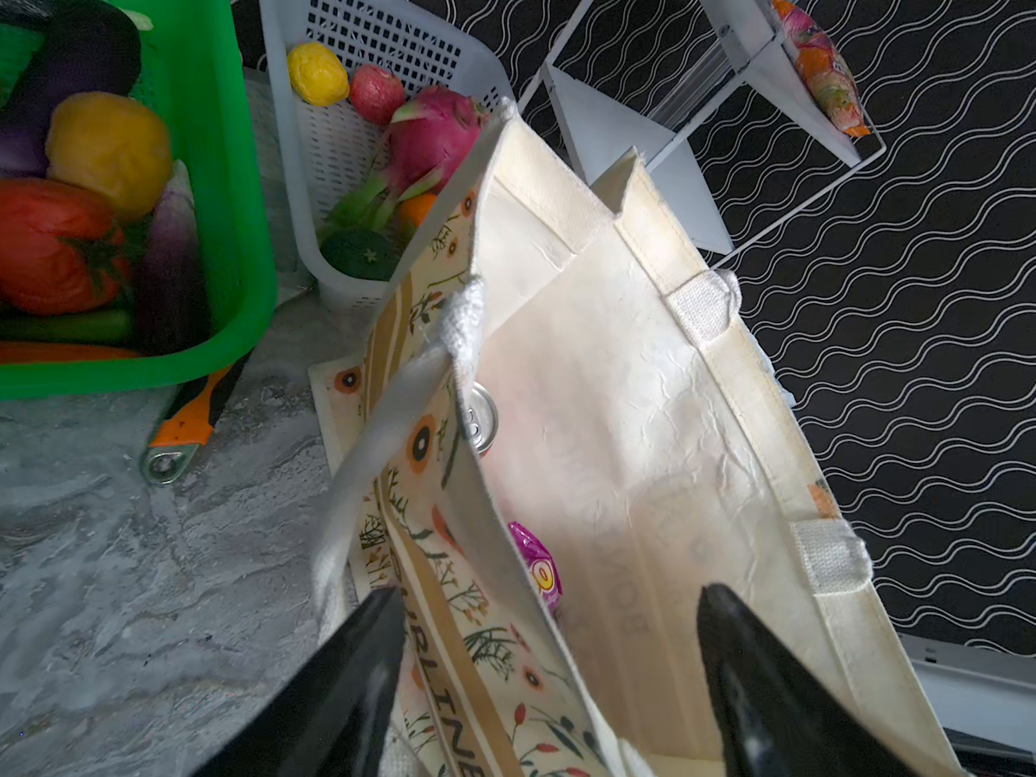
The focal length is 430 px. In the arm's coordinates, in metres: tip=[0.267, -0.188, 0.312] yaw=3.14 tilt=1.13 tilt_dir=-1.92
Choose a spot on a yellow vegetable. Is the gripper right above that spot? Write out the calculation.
Yellow vegetable: pixel (110, 149)
Going straight down, the gripper lands at: (297, 641)
Error right in the picture ≈ -0.193 m
Error up in the picture ≈ 0.258 m
Picture right, in the arm's axes = (cos(yaw), sin(yaw)) = (cos(3.14), sin(3.14)) = (-1.000, 0.002)
Picture up, in the arm's axes = (-sin(yaw), cos(yaw)) = (-0.002, -1.000)
Move = error right * picture right + error up * picture up = -0.193 * (-1.000, 0.002) + 0.258 * (-0.002, -1.000) = (0.192, -0.258) m
Target = tip + move = (0.267, -0.188) + (0.192, -0.258) = (0.459, -0.446) m
Length of the move = sqrt(0.192^2 + (-0.258)^2) = 0.322 m
Lined up (within 0.02 m)? 0.322 >= 0.02, so no
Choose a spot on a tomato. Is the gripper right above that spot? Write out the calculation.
Tomato: pixel (54, 233)
Going straight down, the gripper lands at: (297, 641)
Error right in the picture ≈ -0.187 m
Error up in the picture ≈ 0.185 m
Picture right, in the arm's axes = (cos(yaw), sin(yaw)) = (cos(3.14), sin(3.14)) = (-1.000, 0.002)
Picture up, in the arm's axes = (-sin(yaw), cos(yaw)) = (-0.002, -1.000)
Move = error right * picture right + error up * picture up = -0.187 * (-1.000, 0.002) + 0.185 * (-0.002, -1.000) = (0.187, -0.185) m
Target = tip + move = (0.267, -0.188) + (0.187, -0.185) = (0.454, -0.373) m
Length of the move = sqrt(0.187^2 + (-0.185)^2) = 0.263 m
Lined up (within 0.02 m)? 0.263 >= 0.02, so no
